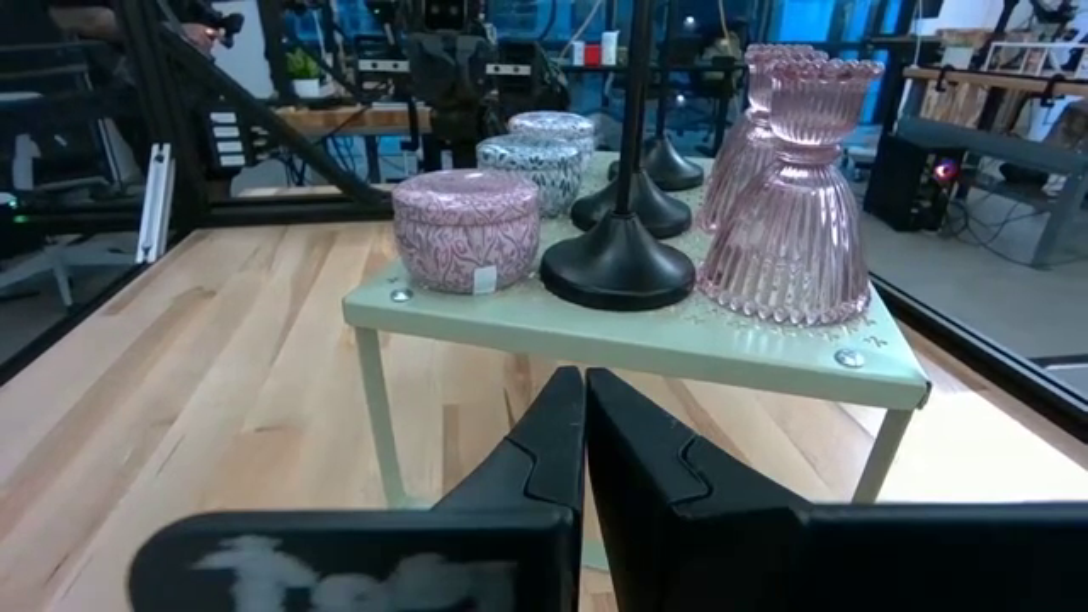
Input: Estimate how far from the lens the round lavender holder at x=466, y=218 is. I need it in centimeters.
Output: 21 cm
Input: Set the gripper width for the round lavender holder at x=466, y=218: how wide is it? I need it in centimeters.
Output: 6 cm
